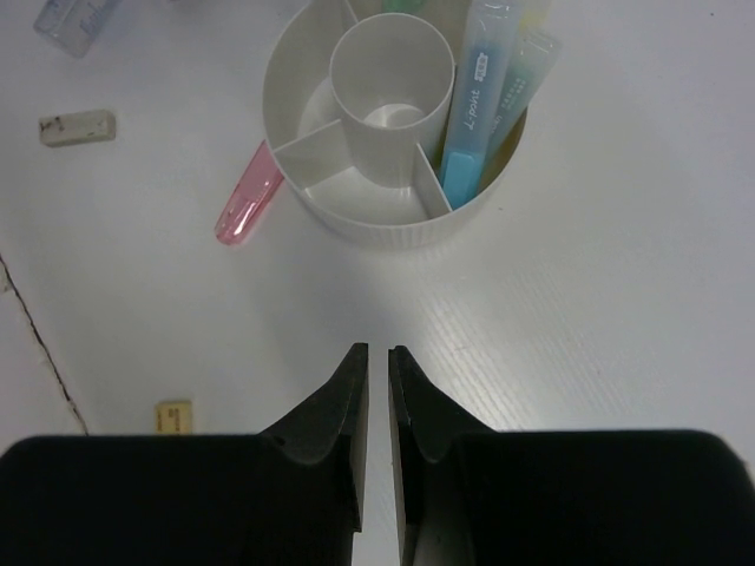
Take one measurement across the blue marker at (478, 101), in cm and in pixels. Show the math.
Physical span ≈ 2.2 cm
Edge pixels: (454, 96), (496, 106)
Apparent span = √((496 − 454)² + (106 − 96)²) = 43 px
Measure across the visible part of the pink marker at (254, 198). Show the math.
Physical span ≈ 2.5 cm
Edge pixels: (236, 188), (265, 204)
Apparent span = √((265 − 236)² + (204 − 188)²) = 33 px
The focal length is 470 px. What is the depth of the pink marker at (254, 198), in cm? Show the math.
Distance = focal length × physical span ÷ apparent span = 470 × 2.5 ÷ 33 = 35.6 cm
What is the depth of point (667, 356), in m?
0.32
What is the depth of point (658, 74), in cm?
34.0
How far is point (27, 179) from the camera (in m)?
0.36
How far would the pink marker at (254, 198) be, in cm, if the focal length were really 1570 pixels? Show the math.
Distance = focal length × physical span ÷ apparent span = 1570 × 2.5 ÷ 33 = 118.9 cm
